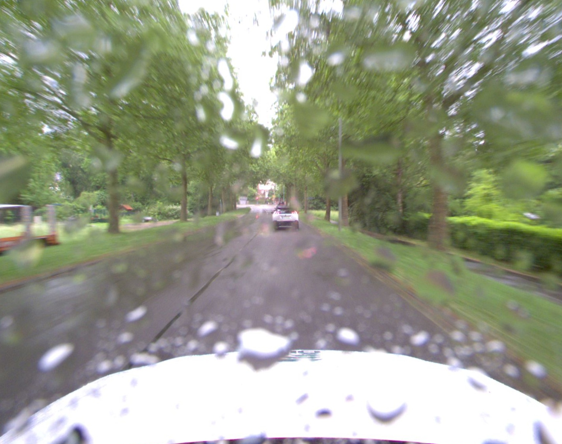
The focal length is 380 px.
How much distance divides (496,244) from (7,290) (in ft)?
65.9

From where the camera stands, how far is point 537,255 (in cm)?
1612

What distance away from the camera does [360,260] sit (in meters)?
10.3

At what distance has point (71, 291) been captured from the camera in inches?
272

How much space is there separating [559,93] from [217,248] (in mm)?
11036

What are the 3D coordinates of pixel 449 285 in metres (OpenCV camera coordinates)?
(2.81, 1.04, 6.38)

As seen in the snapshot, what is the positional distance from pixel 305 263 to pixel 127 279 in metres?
4.30

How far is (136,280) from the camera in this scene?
7.92 metres

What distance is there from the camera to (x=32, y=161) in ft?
168

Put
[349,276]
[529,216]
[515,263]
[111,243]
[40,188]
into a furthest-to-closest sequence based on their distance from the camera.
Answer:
[40,188] → [529,216] → [515,263] → [111,243] → [349,276]

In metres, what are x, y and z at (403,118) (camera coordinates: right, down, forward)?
(5.52, -4.67, 17.05)

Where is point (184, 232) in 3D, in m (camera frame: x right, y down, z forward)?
(-5.30, 0.56, 21.00)

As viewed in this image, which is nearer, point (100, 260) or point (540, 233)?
point (100, 260)

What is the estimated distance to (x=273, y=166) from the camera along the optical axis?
225ft

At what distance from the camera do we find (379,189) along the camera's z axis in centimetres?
3892

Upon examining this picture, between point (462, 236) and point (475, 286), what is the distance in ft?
59.9

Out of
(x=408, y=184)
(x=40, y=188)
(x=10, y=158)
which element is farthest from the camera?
(x=10, y=158)

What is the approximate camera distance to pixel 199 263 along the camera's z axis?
10095mm

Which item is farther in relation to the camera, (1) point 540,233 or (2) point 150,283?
(1) point 540,233

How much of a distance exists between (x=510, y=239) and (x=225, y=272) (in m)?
15.2

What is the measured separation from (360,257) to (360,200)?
34724 millimetres

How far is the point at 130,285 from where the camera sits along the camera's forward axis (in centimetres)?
735

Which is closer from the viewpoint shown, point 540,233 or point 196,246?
point 196,246
